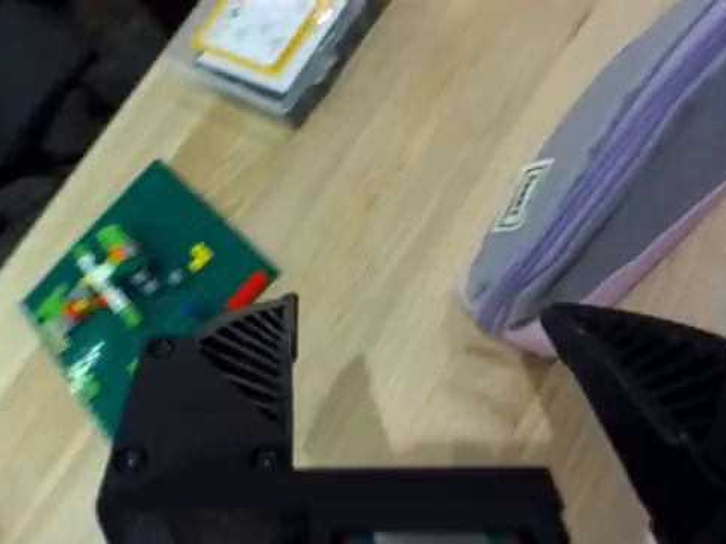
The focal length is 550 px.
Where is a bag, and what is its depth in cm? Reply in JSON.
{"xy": [636, 180], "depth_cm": 24.7}
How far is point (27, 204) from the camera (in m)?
1.762
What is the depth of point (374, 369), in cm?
33.1
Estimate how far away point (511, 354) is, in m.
0.307
